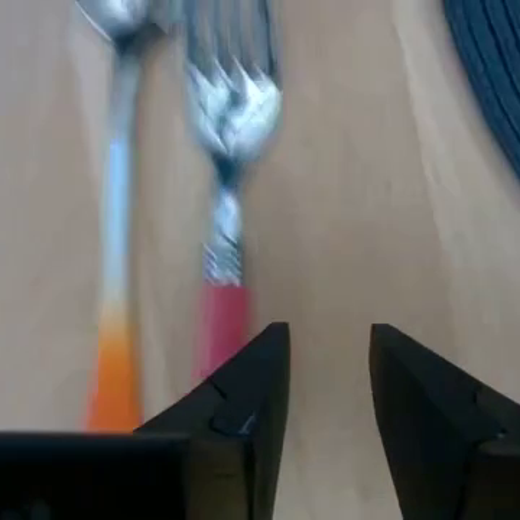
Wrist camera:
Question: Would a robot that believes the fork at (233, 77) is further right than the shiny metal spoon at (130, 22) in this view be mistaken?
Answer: no

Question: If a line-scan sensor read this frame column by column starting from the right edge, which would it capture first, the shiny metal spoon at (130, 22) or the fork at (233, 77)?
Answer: the fork

